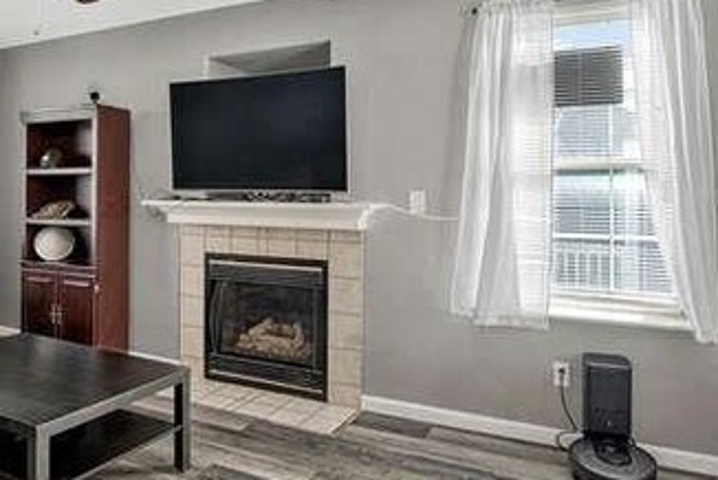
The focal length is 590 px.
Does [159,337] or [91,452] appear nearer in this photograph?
[91,452]

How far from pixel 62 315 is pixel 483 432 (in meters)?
2.79

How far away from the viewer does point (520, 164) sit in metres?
2.92

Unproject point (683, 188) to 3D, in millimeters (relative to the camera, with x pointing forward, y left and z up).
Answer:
(2660, -1322, 232)

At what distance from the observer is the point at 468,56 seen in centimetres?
305

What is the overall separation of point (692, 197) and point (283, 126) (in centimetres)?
199

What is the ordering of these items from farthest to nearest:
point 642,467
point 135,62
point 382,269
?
point 135,62 > point 382,269 > point 642,467

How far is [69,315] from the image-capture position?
391 cm

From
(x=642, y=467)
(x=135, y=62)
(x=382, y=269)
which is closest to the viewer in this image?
(x=642, y=467)

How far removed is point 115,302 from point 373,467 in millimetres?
2149

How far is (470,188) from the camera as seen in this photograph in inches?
118

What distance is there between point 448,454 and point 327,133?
171 cm

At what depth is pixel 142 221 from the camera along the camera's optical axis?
396 centimetres

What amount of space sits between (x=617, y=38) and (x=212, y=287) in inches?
103

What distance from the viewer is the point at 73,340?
153 inches

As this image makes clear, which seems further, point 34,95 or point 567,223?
point 34,95

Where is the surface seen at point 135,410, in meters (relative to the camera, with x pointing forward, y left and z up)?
(3.02, 1.16, -0.87)

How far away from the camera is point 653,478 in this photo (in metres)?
2.62

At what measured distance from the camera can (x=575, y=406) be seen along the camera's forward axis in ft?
9.96

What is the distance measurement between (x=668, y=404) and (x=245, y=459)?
1878 millimetres

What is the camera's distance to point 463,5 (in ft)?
10.0

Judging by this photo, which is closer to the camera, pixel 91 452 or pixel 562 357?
pixel 91 452

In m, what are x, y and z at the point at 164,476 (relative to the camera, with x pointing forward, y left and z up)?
(2.51, 0.83, -0.98)
